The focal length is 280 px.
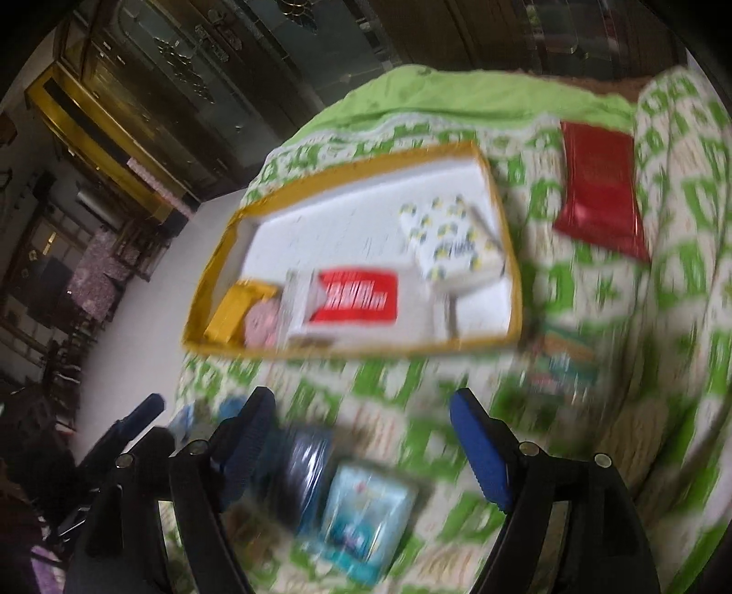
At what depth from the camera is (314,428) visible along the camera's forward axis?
0.170m

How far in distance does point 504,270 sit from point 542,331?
0.048 meters

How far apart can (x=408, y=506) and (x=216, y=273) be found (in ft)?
0.991

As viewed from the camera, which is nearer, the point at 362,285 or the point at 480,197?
the point at 362,285

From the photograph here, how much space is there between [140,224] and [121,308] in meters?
1.113

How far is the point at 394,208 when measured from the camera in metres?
0.250

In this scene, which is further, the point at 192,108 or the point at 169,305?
the point at 169,305

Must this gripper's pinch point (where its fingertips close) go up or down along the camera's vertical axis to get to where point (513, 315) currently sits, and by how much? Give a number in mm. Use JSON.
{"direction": "up", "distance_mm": 36}

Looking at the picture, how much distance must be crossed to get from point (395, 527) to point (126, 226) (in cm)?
293.1

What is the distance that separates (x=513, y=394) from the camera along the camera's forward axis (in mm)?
147

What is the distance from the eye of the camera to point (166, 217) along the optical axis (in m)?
2.047

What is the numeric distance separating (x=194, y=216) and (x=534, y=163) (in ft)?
8.861

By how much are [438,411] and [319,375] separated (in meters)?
0.094

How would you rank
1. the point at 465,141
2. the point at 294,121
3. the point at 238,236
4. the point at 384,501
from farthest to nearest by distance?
the point at 294,121 > the point at 238,236 > the point at 465,141 > the point at 384,501

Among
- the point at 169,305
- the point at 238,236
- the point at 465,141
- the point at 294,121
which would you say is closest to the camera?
the point at 465,141

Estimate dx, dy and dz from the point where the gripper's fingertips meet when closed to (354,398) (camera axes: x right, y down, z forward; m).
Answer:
(-0.006, 0.022, 0.063)

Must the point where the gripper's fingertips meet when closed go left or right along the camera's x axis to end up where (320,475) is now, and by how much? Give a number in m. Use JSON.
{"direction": "left", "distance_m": 0.027}

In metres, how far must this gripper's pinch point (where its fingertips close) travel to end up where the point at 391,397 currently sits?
0.060

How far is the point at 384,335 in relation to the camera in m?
0.173

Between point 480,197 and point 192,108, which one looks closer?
point 480,197

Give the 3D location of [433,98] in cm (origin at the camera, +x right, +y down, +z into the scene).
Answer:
(8.9, -27.3, 26.7)

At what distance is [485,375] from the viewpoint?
160mm

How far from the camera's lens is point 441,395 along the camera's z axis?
167 mm

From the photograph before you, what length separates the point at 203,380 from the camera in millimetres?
272

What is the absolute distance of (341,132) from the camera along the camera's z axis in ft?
1.013

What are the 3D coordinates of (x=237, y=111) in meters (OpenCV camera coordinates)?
(-0.669, -1.097, 1.103)

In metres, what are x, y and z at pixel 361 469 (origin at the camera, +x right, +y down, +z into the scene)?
(0.000, 0.096, 0.158)
